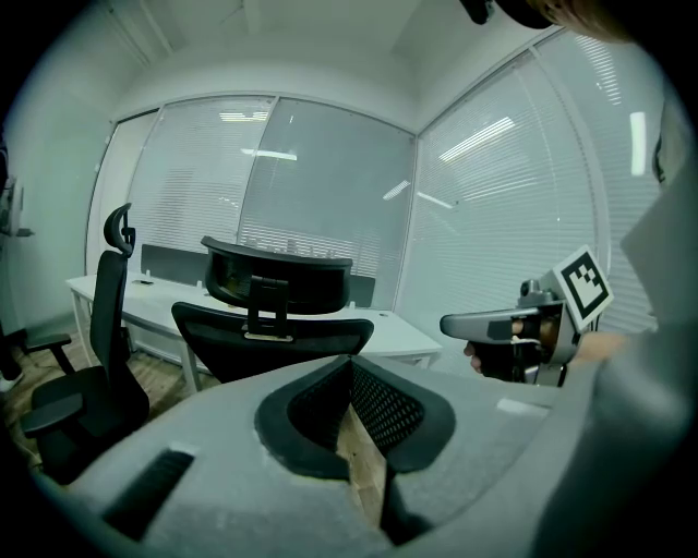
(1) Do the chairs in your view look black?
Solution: Yes, they look black.
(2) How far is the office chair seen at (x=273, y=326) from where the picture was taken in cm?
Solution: 26.3
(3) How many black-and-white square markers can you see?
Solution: I can see one black-and-white square marker.
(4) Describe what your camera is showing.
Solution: A wide fisheye view of an office with black chairs, a white desk, glass walls with blinds behind them, and a hand holding a gripper-like device with a square marker on the right.
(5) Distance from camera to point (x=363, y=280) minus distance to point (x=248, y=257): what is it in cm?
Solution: 93.7
